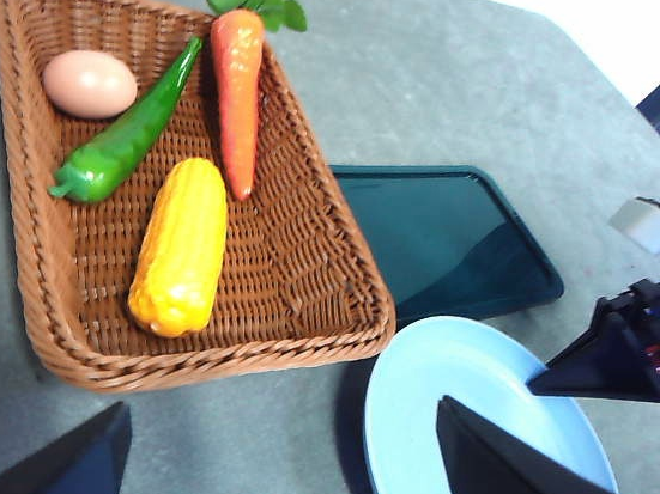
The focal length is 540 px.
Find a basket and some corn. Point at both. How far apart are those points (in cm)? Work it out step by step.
Basket: pixel (49, 282), depth ≈ 24.6 cm
Corn: pixel (182, 247), depth ≈ 29.6 cm
Difference in the image plane ≈ 5.4 cm
Depth difference = 29.6 − 24.6 = 5.0 cm
Total distance = √(difference in the image plane² + depth difference²) = √(5.4² + 5.0²) = 7.4 cm
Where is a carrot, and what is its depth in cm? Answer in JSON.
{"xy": [237, 96], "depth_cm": 40.0}
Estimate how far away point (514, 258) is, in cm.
52.4
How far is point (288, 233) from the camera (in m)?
0.377
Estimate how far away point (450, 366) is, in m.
0.401
